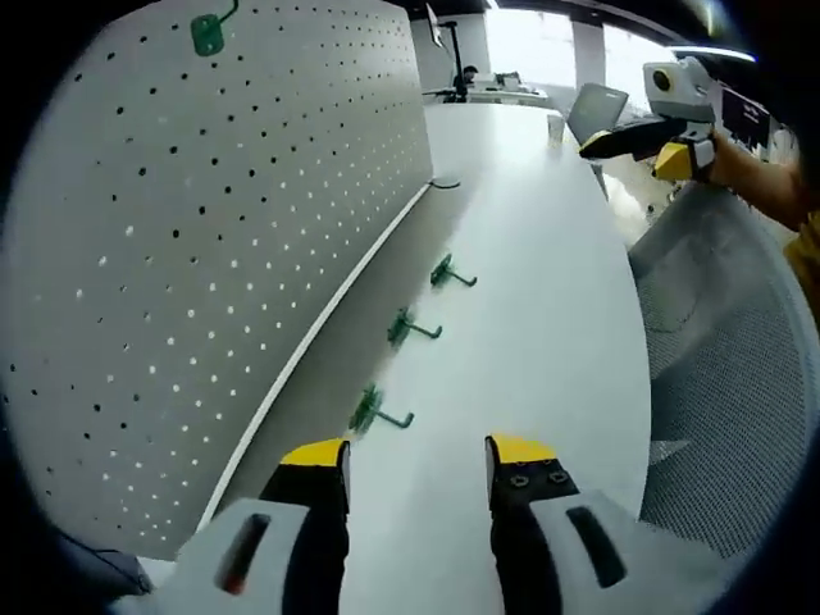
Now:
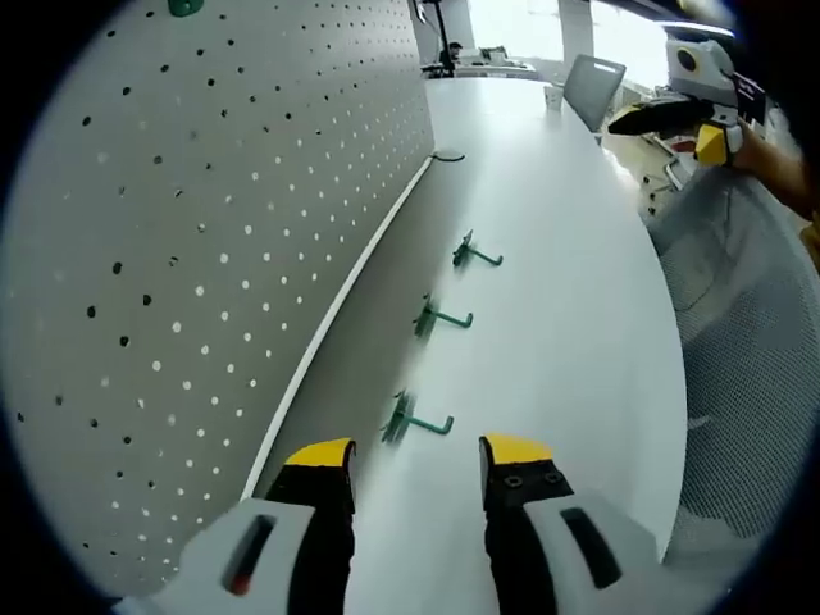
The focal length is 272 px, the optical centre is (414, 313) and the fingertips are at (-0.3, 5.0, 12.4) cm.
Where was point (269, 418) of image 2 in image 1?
[247, 422]
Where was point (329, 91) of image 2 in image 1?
[332, 112]
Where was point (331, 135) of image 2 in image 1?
[330, 161]
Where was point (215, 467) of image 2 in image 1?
[194, 459]
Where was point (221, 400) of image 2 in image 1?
[203, 403]
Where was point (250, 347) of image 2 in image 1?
[232, 362]
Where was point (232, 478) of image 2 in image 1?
[209, 470]
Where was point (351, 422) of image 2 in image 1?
[322, 423]
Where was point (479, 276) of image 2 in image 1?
[456, 294]
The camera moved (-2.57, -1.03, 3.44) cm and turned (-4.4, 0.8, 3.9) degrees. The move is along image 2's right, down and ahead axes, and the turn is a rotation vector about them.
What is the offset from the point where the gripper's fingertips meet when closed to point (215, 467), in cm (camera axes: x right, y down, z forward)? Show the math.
In image 1: (194, 459)
Lens distortion: too large to triangulate
Depth ~ 13.3 cm
Right of the camera ~ -14.4 cm
Down from the camera ~ 11.1 cm
Offset = (right, down, depth) - fingertips = (-14.4, 11.1, 13.3) - (-0.3, 5.0, 12.4) = (-14.1, 6.1, 0.9) cm
Between the fingers? no
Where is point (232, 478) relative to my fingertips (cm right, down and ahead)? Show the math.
In image 1: (209, 470)
Lens distortion: too large to triangulate
Depth ~ 14.7 cm
Right of the camera ~ -14.2 cm
Down from the camera ~ 12.9 cm
Offset = (right, down, depth) - fingertips = (-14.2, 12.9, 14.7) - (-0.3, 5.0, 12.4) = (-13.9, 7.9, 2.3) cm
Between the fingers? no
